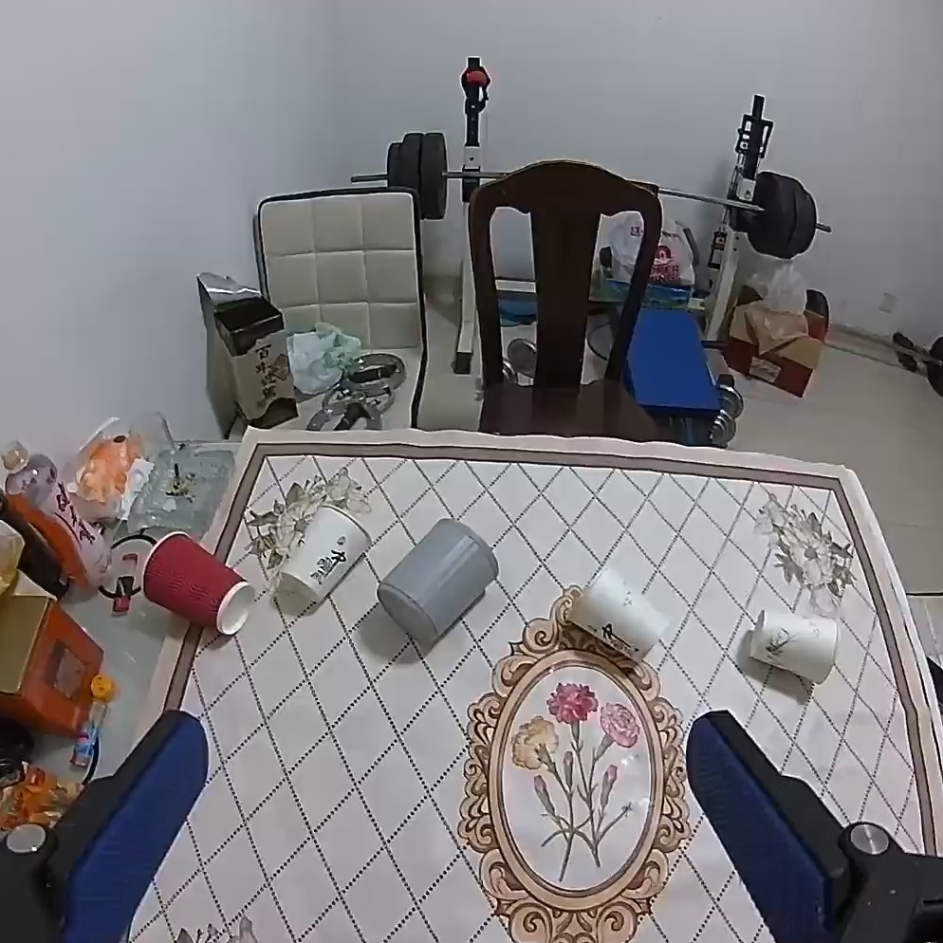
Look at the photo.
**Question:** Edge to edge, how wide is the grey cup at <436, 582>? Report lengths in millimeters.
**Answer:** 81 millimeters.

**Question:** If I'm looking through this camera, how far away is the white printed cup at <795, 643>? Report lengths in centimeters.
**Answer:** 51.5 centimeters.

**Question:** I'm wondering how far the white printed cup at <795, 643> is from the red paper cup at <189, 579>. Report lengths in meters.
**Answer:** 0.639 meters.

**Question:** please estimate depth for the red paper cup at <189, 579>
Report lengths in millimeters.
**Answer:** 573 millimeters.

